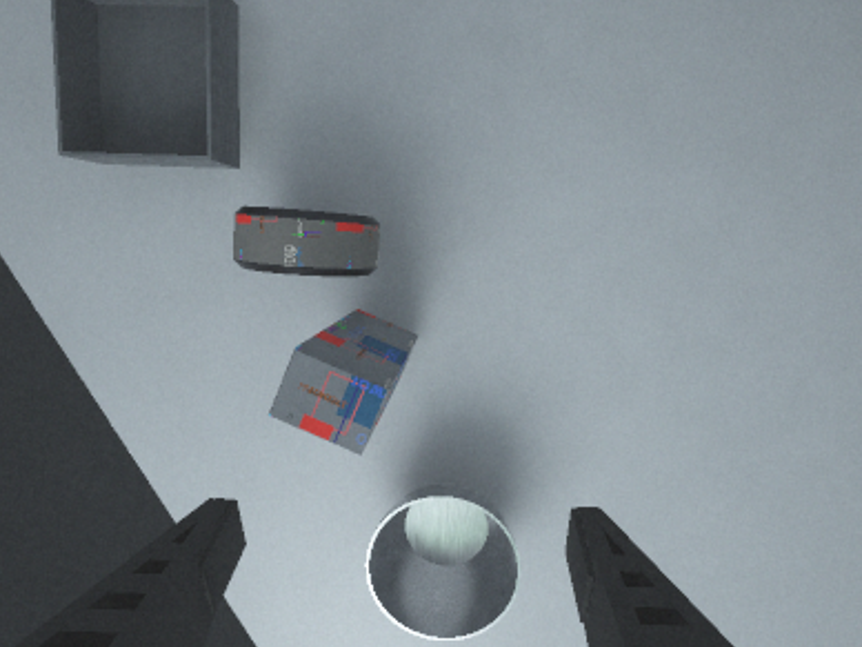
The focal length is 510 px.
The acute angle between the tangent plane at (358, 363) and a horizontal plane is 89°.
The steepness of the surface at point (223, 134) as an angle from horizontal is 90°.
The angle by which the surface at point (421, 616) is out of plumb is 10°.
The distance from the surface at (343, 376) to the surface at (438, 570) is 0.217 m.
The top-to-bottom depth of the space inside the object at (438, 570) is 0.048 m.
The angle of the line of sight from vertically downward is 10°.
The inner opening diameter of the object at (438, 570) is 0.094 m.
